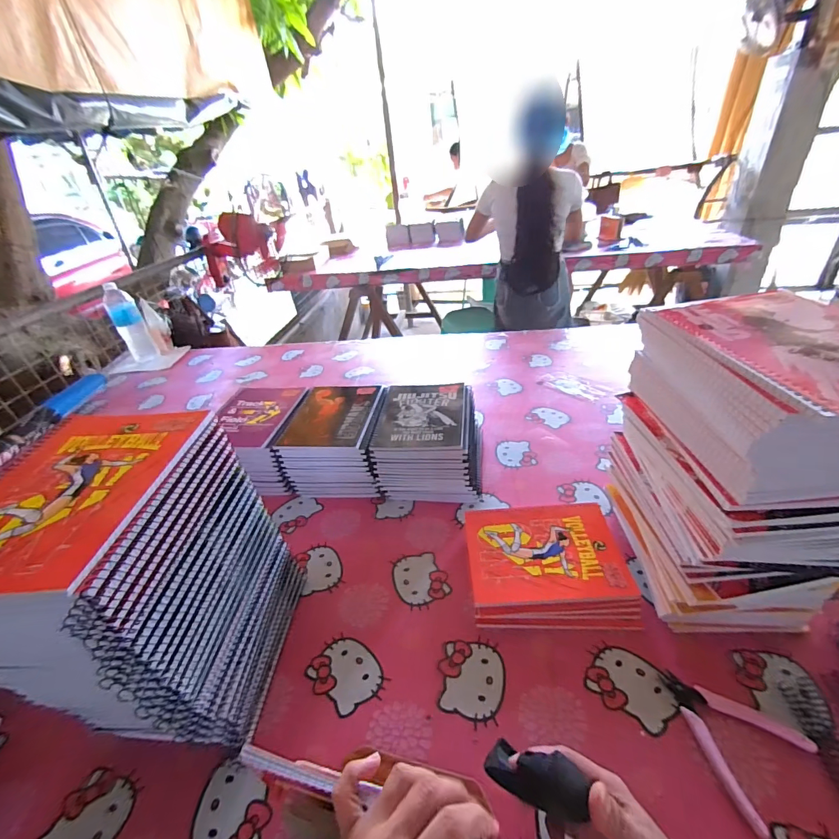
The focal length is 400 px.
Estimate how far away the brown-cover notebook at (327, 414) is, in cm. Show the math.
Opposite edges: (275, 445), (380, 388)
True size ≈ 22.0 cm
Apparent size = sqrt((380 - 275)^2 + (445 - 388)^2) = 119 px
Distance from the camera = focal length * true size / apparent size = 400 * 22.0 / 119 = 73.9 cm
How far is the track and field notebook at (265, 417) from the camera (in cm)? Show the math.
Opposite edges: (216, 417), (305, 389)
True size ≈ 17.9 cm
Apparent size = sqrt((305 - 216)^2 + (417 - 389)^2) = 93 px
Distance from the camera = focal length * true size / apparent size = 400 * 17.9 / 93 = 77.0 cm
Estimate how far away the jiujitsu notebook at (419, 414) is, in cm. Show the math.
Opposite edges: (374, 424), (467, 421)
True size ≈ 16.6 cm
Apparent size = sqrt((467 - 374)^2 + (424 - 421)^2) = 93 px
Distance from the camera = focal length * true size / apparent size = 400 * 16.6 / 93 = 71.4 cm
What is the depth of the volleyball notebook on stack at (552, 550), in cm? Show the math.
Opposite edges: (468, 561), (621, 553)
True size ≈ 21.0 cm
Apparent size = sqrt((621 - 468)^2 + (561 - 553)^2) = 153 px
Distance from the camera = focal length * true size / apparent size = 400 * 21.0 / 153 = 54.9 cm
